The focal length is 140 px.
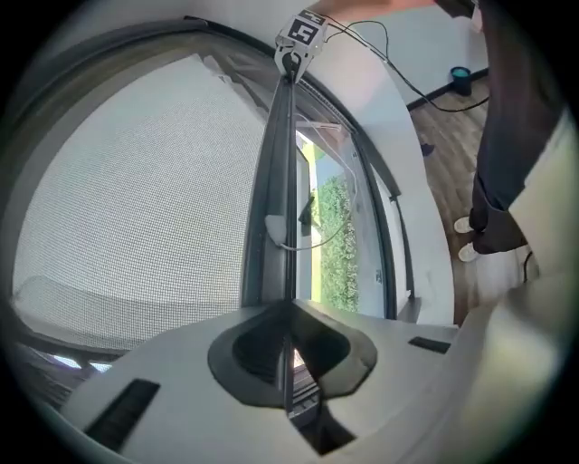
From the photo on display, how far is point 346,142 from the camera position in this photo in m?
0.588

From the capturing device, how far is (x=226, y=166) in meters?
0.332

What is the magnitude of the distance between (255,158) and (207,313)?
1.541 ft

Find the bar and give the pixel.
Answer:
(277, 190)

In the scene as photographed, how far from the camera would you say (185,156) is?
0.238 m

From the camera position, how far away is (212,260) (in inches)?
10.66

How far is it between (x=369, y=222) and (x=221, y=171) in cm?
48.6

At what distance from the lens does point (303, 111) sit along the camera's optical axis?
19.62 inches

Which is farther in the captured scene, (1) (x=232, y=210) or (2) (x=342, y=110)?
(2) (x=342, y=110)

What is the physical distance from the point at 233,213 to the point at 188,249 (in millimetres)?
144

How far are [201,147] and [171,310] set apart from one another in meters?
0.361

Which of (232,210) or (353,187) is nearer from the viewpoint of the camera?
(232,210)

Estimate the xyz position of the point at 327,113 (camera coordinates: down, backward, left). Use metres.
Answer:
(-0.515, -0.481, -0.163)

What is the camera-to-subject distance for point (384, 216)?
397 millimetres

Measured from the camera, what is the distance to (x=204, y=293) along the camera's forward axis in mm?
243

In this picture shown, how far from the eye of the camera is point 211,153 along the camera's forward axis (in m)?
0.294

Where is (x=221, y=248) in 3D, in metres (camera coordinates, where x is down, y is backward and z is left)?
(0.041, -0.294, 0.158)

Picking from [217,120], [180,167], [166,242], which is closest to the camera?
[166,242]
